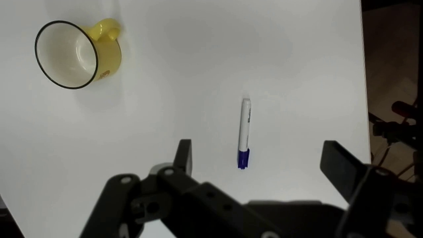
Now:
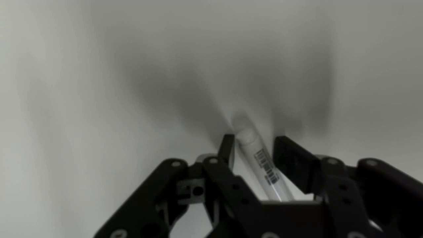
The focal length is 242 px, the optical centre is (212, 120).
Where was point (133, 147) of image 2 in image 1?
[179, 108]
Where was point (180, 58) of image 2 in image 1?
[200, 76]
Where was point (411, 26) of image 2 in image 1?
[280, 71]
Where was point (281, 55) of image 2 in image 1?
[235, 77]
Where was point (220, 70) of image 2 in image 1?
[214, 81]
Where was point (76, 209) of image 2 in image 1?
[153, 132]
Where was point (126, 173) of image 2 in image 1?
[175, 118]
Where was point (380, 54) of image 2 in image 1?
[270, 80]
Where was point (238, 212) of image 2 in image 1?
on the gripper
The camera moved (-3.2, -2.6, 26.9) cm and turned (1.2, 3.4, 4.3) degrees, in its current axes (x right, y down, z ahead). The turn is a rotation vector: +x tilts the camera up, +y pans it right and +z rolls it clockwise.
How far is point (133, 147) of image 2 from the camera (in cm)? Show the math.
Match in image 1: (179, 108)
Lens distortion: small
Corrected for the turn = (179, 108) rotated by (-1.2, -3.4, -4.3) degrees = (164, 116)
Parallax in x = 164 - 133 = 31 px
Pixels from centre = 164 - 212 = -48 px
Depth = (focal length * move right - pixels from centre * move ahead) / parallax = (242 * (-3.2) - (-48) * 26.9) / 31 = (-774.4 - (-1291.2)) / 31 = 516.8 / 31 = 16.7 cm
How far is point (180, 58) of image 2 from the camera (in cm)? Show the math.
Match in image 1: (200, 76)
Lens distortion: small
Corrected for the turn = (200, 76) rotated by (-1.2, -3.4, -4.3) degrees = (183, 83)
Parallax in y = 83 - 58 = 25 px
Pixels from centre = 83 - 120 = -37 px
Depth = (focal length * move down - pixels from centre * move ahead) / parallax = (242 * (-2.6) - (-37) * 26.9) / 25 = (-629.2 - (-995.3)) / 25 = 366.1 / 25 = 14.6 cm
